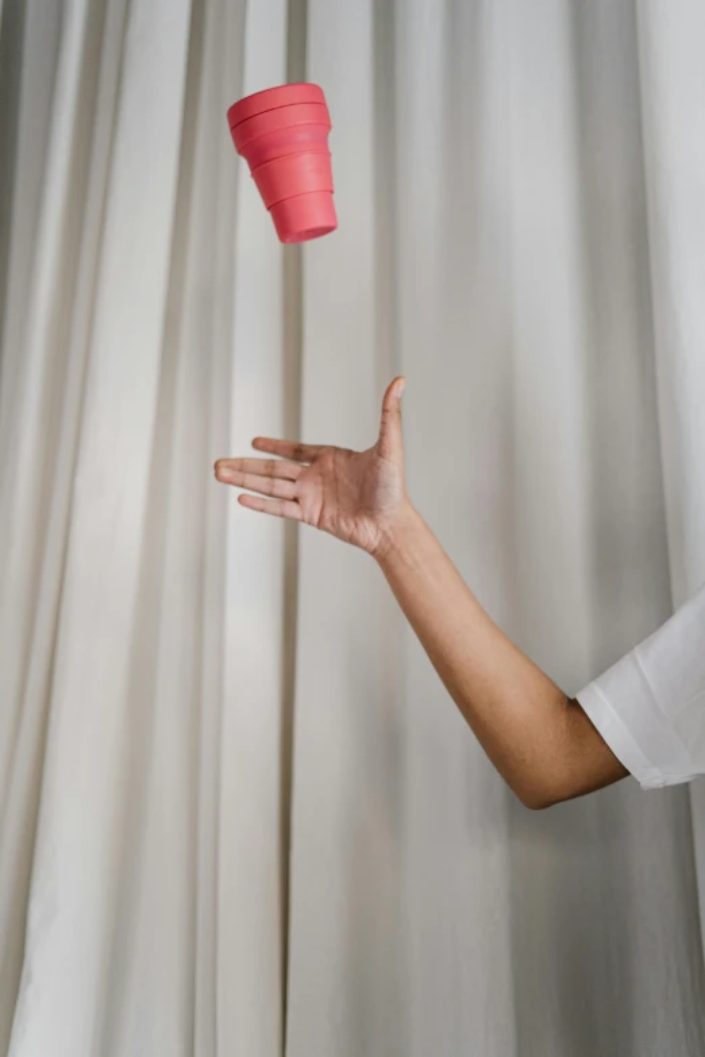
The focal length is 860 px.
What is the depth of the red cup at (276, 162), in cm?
74.5
